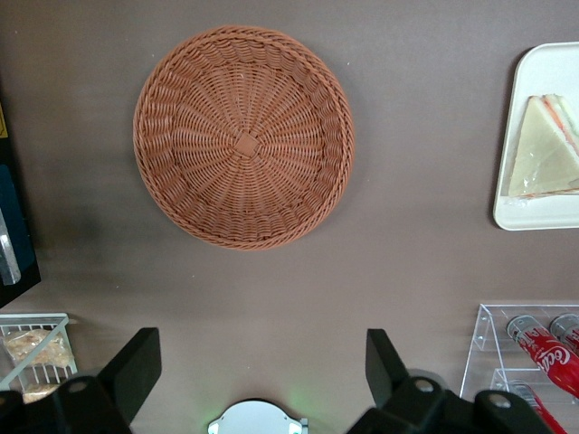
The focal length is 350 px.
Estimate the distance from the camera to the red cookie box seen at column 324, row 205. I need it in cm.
The camera can't see the red cookie box from here.

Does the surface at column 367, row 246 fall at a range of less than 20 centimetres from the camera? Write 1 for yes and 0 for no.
0

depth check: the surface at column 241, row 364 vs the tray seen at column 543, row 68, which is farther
The surface at column 241, row 364

